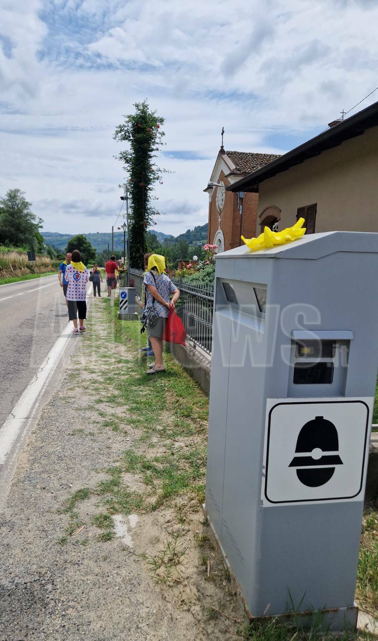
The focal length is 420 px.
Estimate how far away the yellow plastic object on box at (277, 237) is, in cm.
176.0
